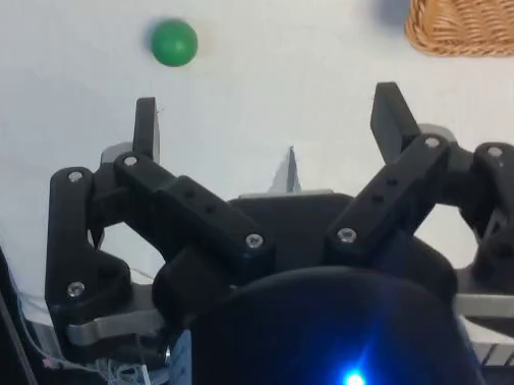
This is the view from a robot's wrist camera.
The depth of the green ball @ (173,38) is 561 mm.
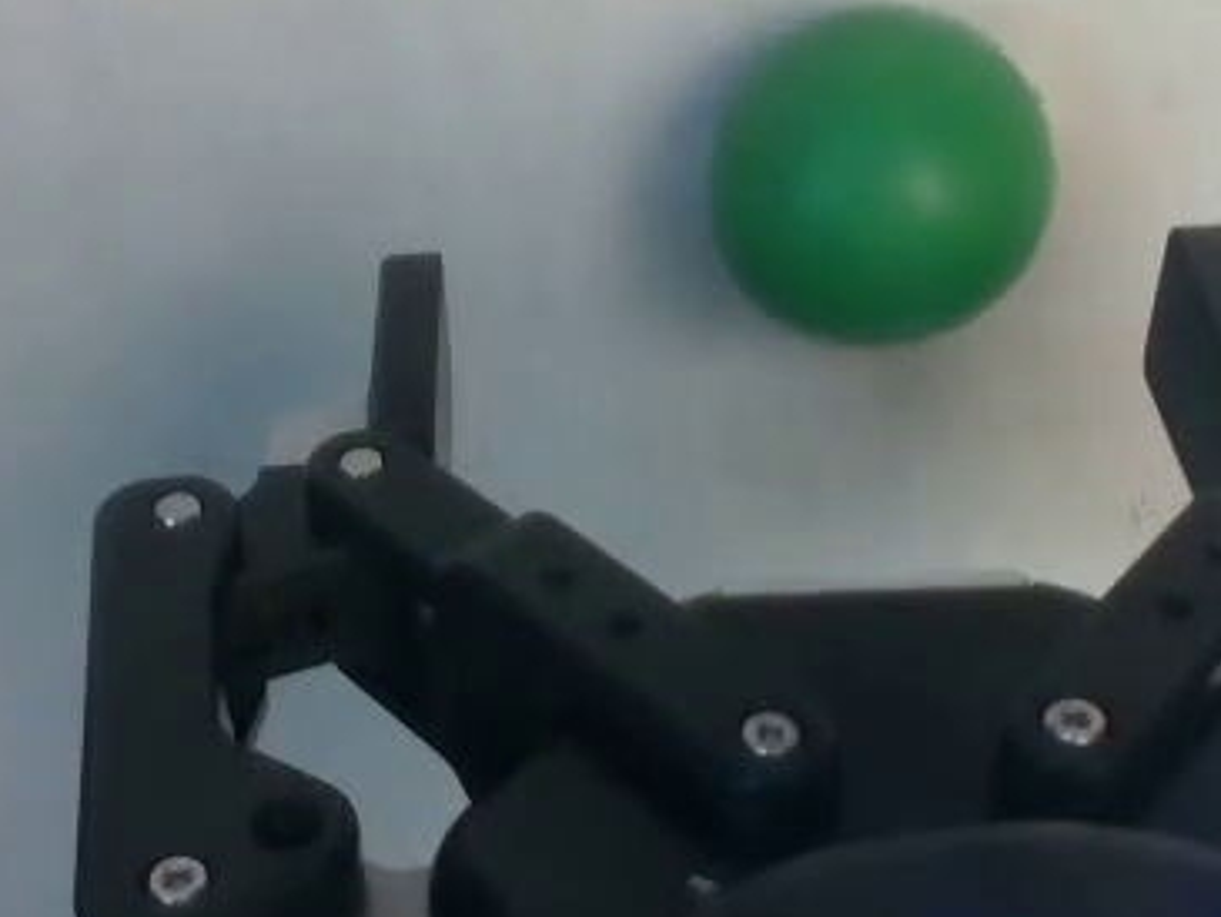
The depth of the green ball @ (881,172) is 250 mm.
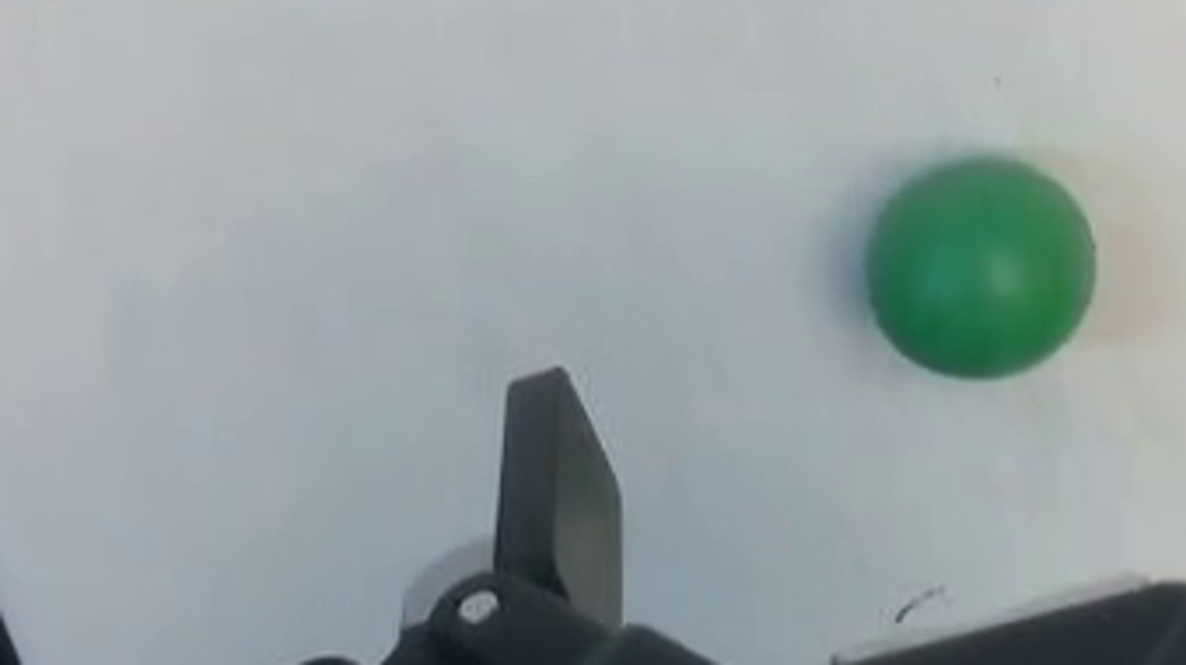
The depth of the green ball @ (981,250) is 393 mm.
